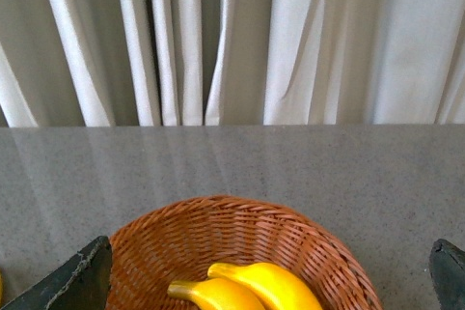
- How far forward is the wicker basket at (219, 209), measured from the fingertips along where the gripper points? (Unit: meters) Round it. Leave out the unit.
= 0.22
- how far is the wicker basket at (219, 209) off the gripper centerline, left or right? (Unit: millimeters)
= left: 28
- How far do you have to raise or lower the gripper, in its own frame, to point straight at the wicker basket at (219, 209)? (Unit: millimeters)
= down: 151
